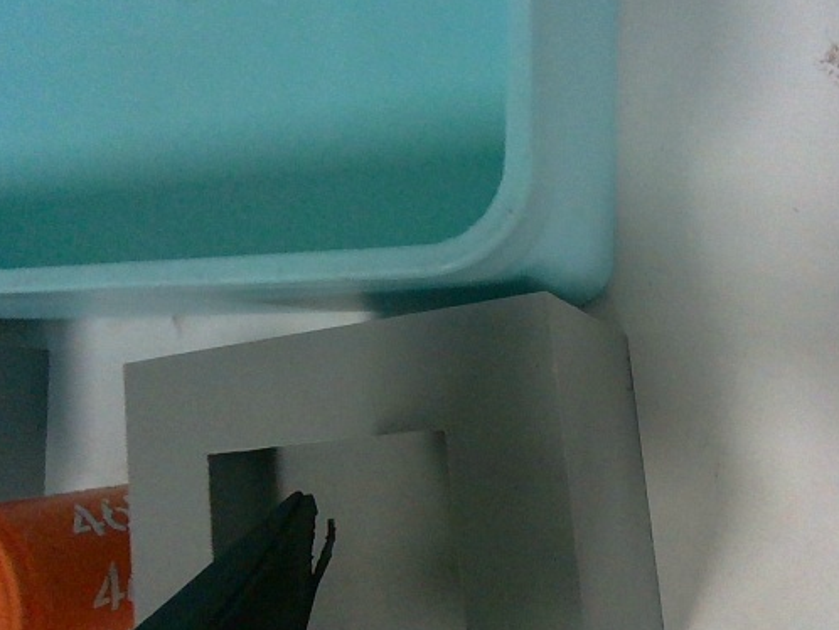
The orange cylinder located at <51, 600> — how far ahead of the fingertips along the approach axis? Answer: 0.8 in
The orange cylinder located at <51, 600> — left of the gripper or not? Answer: yes
